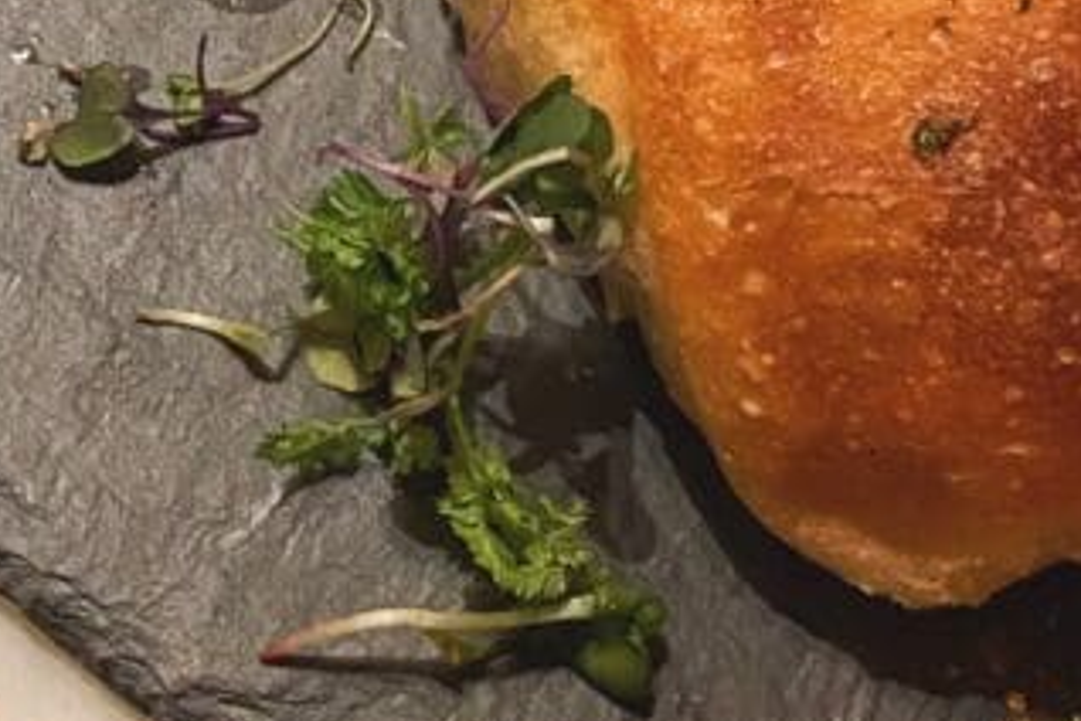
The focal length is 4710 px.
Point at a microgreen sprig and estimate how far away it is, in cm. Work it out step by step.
Position in the image: (426, 372)
Endpoints: (419, 113), (487, 658)
Span in the image = √((487 − 419)² + (658 − 113)²) = 549 px
True span ≈ 6.2 cm
Depth = focal length × true span / span in the image = 4710 × 6.2 / 549 = 53.2 cm
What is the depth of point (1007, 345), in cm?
52.1
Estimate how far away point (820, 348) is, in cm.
52.3
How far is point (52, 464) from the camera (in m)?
0.525
